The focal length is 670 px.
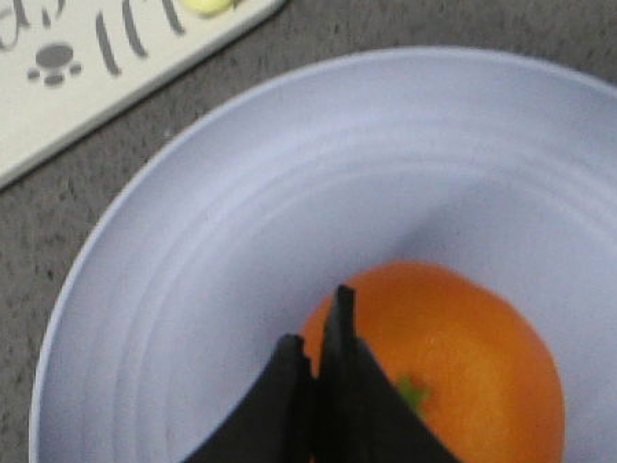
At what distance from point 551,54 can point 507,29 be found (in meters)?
0.02

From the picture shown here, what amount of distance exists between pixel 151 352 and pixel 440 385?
4.01 inches

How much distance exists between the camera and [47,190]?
245mm

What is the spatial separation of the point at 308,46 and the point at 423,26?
4.3 cm

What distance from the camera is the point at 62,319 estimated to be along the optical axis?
200mm

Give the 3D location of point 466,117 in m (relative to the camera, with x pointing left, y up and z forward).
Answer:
(-0.052, 0.037, 0.219)

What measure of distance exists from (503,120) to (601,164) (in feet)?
0.11

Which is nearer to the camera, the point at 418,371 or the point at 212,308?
the point at 418,371

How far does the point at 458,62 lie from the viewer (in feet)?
0.69

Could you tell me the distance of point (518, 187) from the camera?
8.67 inches

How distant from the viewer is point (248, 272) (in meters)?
0.22

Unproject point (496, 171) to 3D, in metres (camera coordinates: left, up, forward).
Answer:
(-0.062, 0.020, 0.221)

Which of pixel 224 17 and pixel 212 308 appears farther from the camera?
pixel 224 17

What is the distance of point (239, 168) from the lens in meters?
0.22

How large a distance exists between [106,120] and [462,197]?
129mm

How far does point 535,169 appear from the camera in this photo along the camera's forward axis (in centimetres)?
21.8

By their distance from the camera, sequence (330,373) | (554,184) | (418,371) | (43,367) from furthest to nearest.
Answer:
(554,184)
(43,367)
(418,371)
(330,373)

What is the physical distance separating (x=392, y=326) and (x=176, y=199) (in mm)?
91

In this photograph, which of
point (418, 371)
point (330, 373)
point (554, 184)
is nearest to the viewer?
point (330, 373)

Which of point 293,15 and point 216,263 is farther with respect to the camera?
point 293,15

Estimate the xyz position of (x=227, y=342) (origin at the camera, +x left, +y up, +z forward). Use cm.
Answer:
(2.6, -3.6, 21.8)

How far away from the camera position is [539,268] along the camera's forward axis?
215 millimetres

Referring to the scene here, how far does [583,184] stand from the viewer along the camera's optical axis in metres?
0.21
